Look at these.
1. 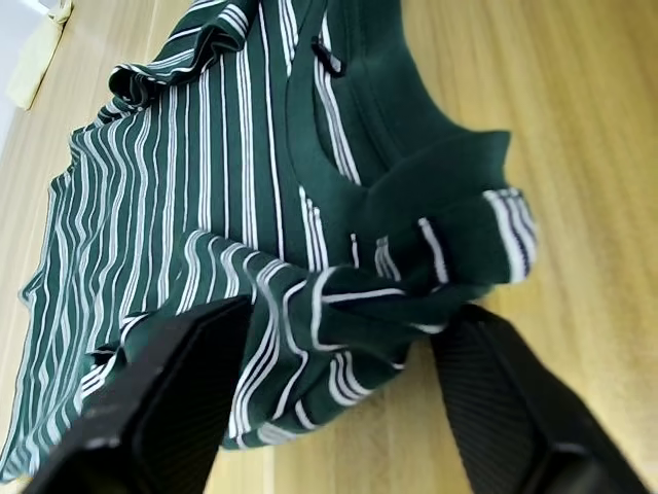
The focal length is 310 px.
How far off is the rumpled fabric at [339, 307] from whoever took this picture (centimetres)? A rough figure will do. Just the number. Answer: 7
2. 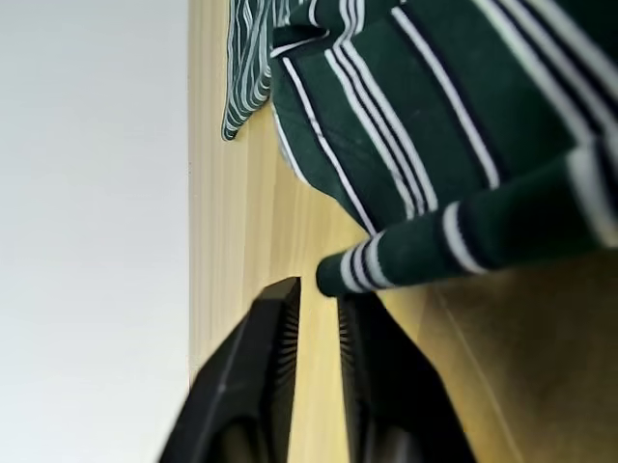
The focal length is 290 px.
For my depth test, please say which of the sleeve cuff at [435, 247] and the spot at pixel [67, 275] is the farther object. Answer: spot at pixel [67, 275]
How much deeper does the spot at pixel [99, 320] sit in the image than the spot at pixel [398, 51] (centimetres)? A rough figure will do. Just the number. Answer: 50
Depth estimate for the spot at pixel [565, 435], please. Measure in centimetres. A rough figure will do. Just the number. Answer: 7
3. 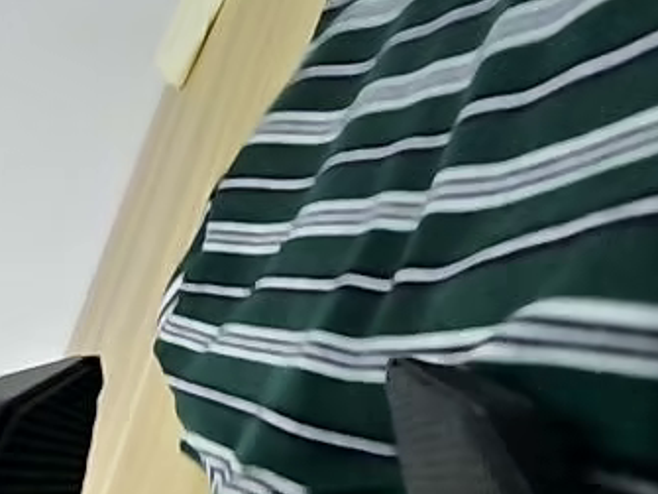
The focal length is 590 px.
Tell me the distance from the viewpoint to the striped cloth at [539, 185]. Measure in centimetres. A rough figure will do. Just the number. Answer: 13
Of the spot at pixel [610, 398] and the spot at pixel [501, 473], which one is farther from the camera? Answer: spot at pixel [610, 398]
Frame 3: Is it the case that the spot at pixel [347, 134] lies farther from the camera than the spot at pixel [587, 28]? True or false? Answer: true
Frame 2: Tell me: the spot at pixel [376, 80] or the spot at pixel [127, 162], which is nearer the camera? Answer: spot at pixel [376, 80]
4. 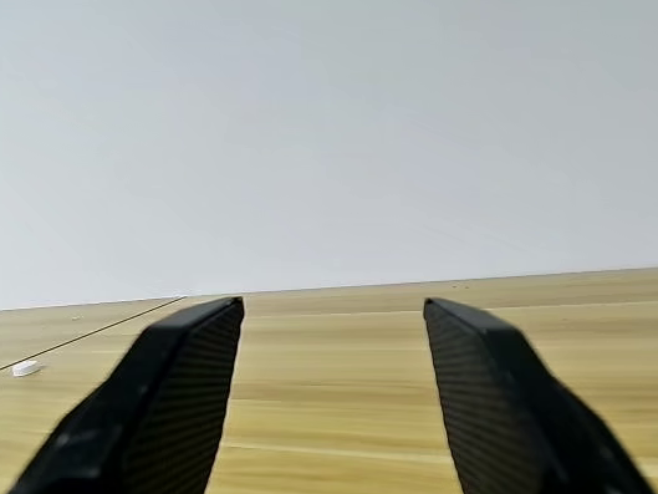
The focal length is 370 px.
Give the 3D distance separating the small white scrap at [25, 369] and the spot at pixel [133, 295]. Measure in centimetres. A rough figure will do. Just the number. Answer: 29
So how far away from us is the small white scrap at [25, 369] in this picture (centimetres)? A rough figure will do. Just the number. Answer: 45
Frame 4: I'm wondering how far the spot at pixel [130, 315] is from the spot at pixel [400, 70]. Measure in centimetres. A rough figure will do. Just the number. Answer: 60
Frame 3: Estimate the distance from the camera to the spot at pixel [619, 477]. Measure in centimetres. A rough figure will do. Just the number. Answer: 9
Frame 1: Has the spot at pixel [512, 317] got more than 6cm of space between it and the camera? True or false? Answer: true
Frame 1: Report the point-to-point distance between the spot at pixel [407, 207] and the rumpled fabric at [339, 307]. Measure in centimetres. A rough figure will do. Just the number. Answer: 4
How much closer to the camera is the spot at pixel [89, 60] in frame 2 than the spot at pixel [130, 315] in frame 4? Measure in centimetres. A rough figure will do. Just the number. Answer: 18
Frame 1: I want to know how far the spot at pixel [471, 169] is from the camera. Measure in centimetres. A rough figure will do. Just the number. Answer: 8
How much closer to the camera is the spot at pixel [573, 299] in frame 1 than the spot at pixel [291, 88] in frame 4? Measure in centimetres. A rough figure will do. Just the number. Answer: 49
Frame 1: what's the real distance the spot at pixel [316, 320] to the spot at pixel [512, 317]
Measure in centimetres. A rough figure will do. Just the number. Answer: 7
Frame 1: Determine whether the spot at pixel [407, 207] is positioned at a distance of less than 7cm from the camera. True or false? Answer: false
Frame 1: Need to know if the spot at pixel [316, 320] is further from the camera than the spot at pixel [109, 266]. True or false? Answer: false
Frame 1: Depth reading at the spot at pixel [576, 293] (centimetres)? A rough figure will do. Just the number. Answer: 10
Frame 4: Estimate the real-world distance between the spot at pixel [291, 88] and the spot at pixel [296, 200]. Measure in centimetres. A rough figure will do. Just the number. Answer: 17
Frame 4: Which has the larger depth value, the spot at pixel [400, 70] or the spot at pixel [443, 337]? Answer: spot at pixel [400, 70]
